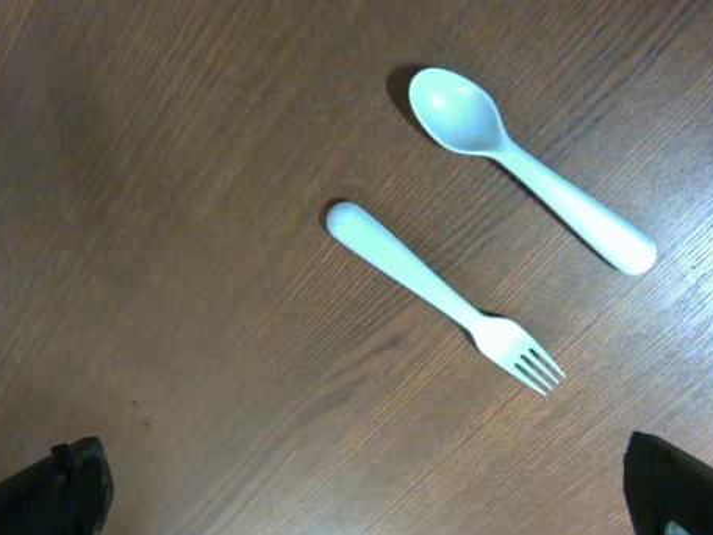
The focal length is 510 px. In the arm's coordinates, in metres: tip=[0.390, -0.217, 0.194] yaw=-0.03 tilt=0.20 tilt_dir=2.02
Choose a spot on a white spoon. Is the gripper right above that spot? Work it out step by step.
White spoon: pixel (454, 104)
Spot straight below the gripper: (389, 257)
Error right in the image ≈ 0.032 m
Error up in the image ≈ 0.081 m
Image right, in the arm's axes = (cos(yaw), sin(yaw)) = (cos(-0.03), sin(-0.03)) = (1.000, -0.030)
Image up, in the arm's axes = (-sin(yaw), cos(yaw)) = (0.030, 1.000)
Move = error right × image right + error up × image up = 0.032 × (1.000, -0.030) + 0.081 × (0.030, 1.000) = (0.034, 0.080) m
Goal = tip + move = (0.390, -0.217) + (0.034, 0.080) = (0.424, -0.137) m
Distance to move = √(0.034² + 0.080²) = 0.087 m
Lined up (within 0.02 m)? 0.087 ≥ 0.02, so no
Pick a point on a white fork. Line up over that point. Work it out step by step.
White fork: pixel (502, 338)
Spot straight below the gripper: (389, 257)
Error right in the image ≈ 0.065 m
Error up in the image ≈ -0.047 m
Image right, in the arm's axes = (cos(yaw), sin(yaw)) = (cos(-0.03), sin(-0.03)) = (1.000, -0.030)
Image up, in the arm's axes = (-sin(yaw), cos(yaw)) = (0.030, 1.000)
Move = error right × image right + error up × image up = 0.065 × (1.000, -0.030) + (-0.047) × (0.030, 1.000) = (0.064, -0.049) m
Goal = tip + move = (0.390, -0.217) + (0.064, -0.049) = (0.454, -0.266) m
Distance to move = √(0.064² + (-0.049)²) = 0.081 m
Lined up before the move (within 0.02 m)? 0.081 ≥ 0.02, so no
